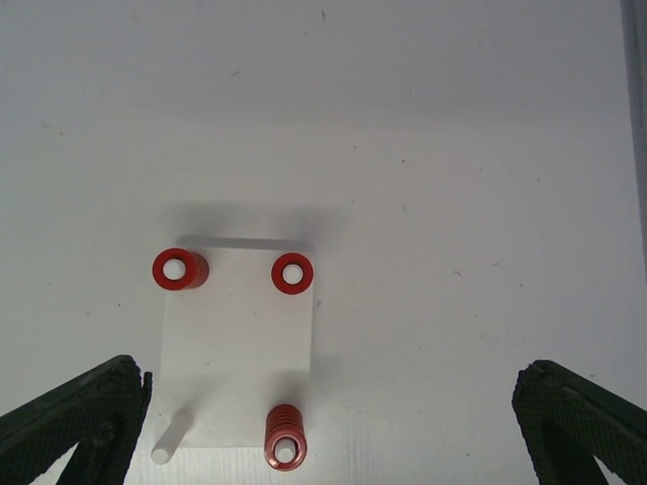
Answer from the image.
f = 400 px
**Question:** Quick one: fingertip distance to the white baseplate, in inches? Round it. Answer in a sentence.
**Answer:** The gap between the jaw tips and the white baseplate is about 10 inches.

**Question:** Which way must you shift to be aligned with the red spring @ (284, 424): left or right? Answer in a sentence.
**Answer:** Aligning the TCP with the red spring @ (284, 424) requires a shift to the left.

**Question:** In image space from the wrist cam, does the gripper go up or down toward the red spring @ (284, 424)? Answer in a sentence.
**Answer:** Per the wrist feed, pointing the jaws at the red spring @ (284, 424) needs a move down.

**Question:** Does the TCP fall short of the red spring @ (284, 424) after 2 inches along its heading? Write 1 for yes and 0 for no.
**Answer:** 1

